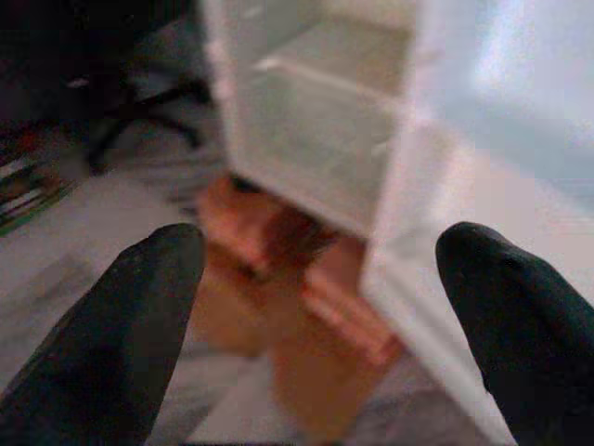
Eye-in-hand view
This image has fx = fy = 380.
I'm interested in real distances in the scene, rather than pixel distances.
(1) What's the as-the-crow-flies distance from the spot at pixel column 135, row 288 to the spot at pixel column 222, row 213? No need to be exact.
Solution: 0.84 m.
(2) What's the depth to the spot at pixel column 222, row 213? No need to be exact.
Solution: 0.90 m.
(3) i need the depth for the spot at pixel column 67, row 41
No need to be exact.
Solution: 0.87 m.
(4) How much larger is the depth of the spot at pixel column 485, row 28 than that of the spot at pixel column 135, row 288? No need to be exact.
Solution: 0.27 m.
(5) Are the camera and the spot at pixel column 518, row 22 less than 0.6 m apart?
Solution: Yep.
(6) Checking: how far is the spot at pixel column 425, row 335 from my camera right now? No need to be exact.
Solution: 0.53 m.
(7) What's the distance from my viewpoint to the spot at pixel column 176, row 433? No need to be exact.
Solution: 0.76 m.
